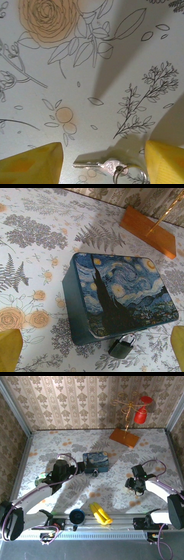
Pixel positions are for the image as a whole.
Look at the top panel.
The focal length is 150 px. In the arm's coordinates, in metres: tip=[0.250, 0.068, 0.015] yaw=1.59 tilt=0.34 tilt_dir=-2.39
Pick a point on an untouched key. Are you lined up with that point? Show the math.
Untouched key: at (93, 165)
Going straight down, the gripper lands at: (105, 144)
Gap right in the picture: about -0.009 m
Gap up in the picture: about -0.018 m
Picture right, in the arm's axes = (cos(yaw), sin(yaw)) = (cos(1.59), sin(1.59)) = (-0.019, 1.000)
Picture up, in the arm's axes = (-sin(yaw), cos(yaw)) = (-1.000, -0.019)
Move = gap right * picture right + gap up * picture up = -0.009 * (-0.019, 1.000) + (-0.018) * (-1.000, -0.019) = (0.018, -0.009) m
New position = tip + move = (0.250, 0.068) + (0.018, -0.009) = (0.268, 0.059) m
Distance to move = sqrt(0.018^2 + (-0.009)^2) = 0.02012 m
Lined up (within 0.02 m)? 0.02012 >= 0.02, so no
